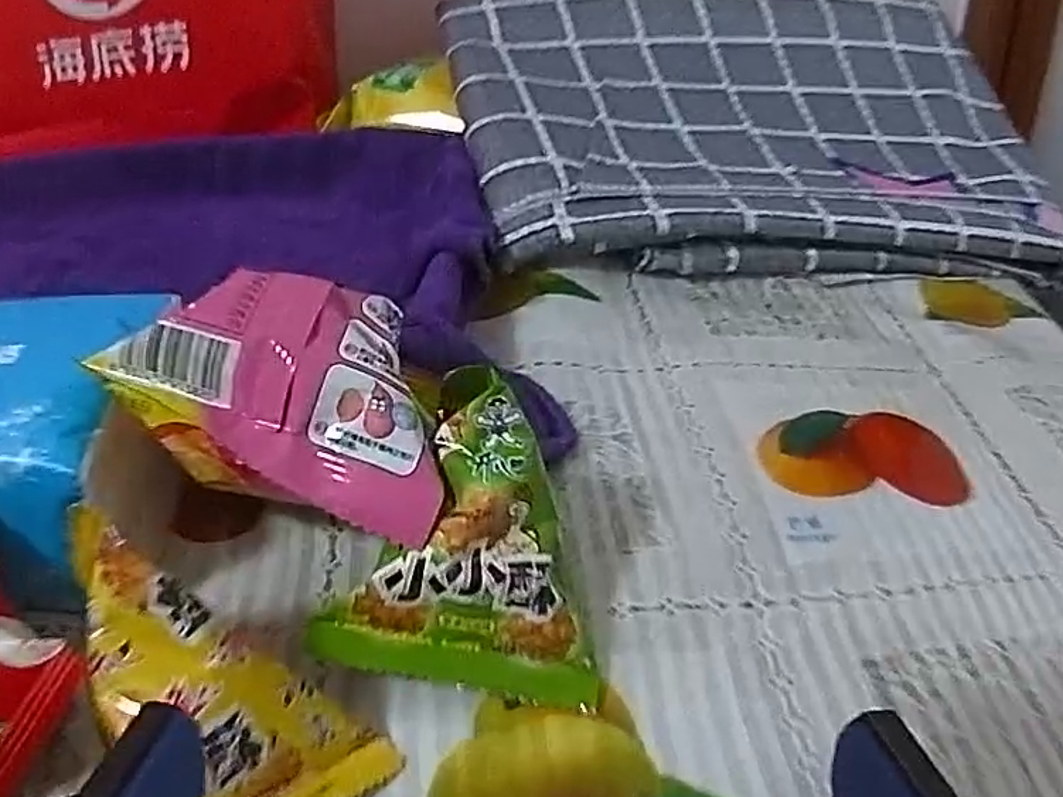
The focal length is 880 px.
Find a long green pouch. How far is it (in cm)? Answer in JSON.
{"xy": [487, 578], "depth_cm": 20.6}
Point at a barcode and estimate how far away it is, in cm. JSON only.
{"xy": [184, 358], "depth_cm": 20.5}
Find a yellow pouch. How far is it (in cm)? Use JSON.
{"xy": [232, 719], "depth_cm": 17.3}
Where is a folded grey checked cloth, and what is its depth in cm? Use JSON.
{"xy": [756, 125], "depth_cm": 44.1}
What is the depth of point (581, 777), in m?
0.200
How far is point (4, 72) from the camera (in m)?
0.395
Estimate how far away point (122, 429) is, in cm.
22.2
